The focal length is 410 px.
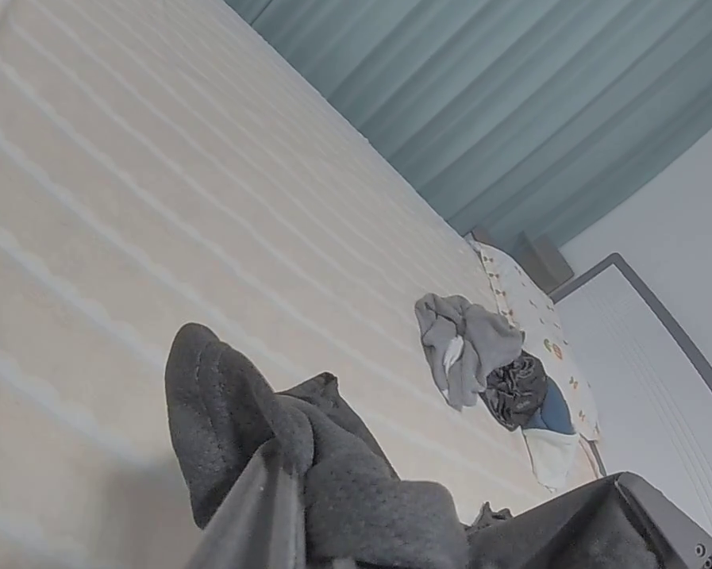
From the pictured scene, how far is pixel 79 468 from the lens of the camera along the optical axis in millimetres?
204

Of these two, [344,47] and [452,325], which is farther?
[344,47]

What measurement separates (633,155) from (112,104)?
2.04 meters

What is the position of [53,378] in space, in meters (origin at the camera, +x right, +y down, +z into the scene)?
(-0.188, 0.065, 0.217)

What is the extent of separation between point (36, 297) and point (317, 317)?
1.036 ft

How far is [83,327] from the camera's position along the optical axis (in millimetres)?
253

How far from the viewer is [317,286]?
21.18 inches

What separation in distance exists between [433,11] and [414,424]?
145.9 centimetres

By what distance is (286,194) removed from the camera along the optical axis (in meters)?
0.62

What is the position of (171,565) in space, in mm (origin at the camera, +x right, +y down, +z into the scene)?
(-109, 178, 215)

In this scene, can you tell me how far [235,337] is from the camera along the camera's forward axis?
369 millimetres

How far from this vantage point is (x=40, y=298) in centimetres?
23.4

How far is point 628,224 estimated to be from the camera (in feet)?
5.43

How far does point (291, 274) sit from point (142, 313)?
22.2 centimetres

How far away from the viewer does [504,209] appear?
1.85 metres

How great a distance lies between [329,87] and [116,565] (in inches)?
63.78

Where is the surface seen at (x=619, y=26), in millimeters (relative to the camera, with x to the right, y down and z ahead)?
(1098, -997, 1313)

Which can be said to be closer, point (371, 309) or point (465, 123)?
point (371, 309)

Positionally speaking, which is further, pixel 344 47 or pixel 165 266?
pixel 344 47

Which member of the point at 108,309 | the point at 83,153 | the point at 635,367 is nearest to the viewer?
the point at 108,309

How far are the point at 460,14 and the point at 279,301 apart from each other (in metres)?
1.44

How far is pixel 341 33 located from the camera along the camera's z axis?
138.8 cm

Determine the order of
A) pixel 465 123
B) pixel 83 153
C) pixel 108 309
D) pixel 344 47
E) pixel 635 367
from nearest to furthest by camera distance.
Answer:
1. pixel 108 309
2. pixel 83 153
3. pixel 635 367
4. pixel 344 47
5. pixel 465 123
